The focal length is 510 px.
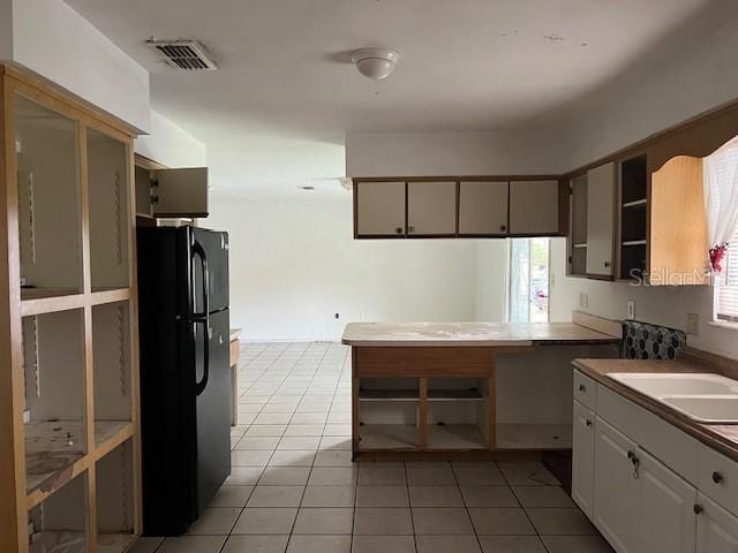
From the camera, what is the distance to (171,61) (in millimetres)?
2396

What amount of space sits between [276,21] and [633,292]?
8.46 feet

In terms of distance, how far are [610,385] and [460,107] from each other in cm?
188

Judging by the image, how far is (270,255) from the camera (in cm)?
853

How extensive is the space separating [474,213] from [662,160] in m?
1.55

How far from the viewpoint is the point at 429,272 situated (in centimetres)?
845

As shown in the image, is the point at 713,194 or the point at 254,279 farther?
the point at 254,279

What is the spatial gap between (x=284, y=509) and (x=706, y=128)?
2.86 m

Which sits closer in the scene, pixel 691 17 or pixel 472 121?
pixel 691 17

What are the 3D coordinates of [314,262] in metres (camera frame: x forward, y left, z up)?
(8.52, 0.92, 0.24)

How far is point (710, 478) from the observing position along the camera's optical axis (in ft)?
5.17

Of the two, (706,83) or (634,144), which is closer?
(706,83)

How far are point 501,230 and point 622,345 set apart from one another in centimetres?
118

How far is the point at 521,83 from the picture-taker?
2750mm

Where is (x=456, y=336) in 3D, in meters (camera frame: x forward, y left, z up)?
(3.52, -0.61, -0.42)

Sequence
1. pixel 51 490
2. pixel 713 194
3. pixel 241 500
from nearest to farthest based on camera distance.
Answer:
pixel 51 490
pixel 713 194
pixel 241 500

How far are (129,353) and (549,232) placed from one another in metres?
3.00

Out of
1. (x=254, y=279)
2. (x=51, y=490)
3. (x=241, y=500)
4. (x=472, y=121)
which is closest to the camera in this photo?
(x=51, y=490)

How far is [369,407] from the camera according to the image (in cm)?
389

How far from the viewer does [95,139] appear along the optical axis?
2.49m

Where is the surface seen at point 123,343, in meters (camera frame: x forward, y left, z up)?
(2.53, 1.22, -0.34)

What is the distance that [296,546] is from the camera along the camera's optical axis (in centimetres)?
253

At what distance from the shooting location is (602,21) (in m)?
1.99
